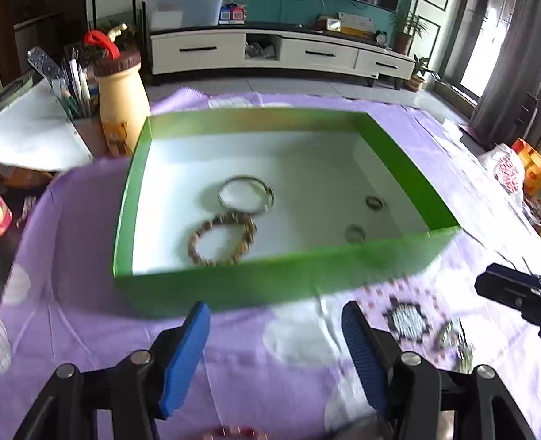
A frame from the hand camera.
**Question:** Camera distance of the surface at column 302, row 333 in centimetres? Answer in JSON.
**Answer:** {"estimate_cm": 20.3}

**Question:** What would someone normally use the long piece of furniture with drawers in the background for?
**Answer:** Storing things and displaying items on top

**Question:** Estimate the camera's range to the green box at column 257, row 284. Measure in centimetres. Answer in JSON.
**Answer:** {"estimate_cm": 18.1}

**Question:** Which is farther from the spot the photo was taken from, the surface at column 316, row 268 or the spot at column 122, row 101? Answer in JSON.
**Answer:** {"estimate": "spot at column 122, row 101"}

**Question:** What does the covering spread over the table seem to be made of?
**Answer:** It seems to be made of printed fabric or a similar flexible sheet.

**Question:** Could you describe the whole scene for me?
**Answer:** An open box with green sides and a white interior sits on a purple floral tablecloth, with a few small bands and rings inside it. More small items lie on the cloth nearby, and dark gripper fingers with blue parts reach in from the bottom edge. Behind the table there is a low white cabinet with drawers, along with some plants and a curtain.

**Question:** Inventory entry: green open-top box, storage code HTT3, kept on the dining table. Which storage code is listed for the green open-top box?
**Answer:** The storage code listed for the box is HTT3.

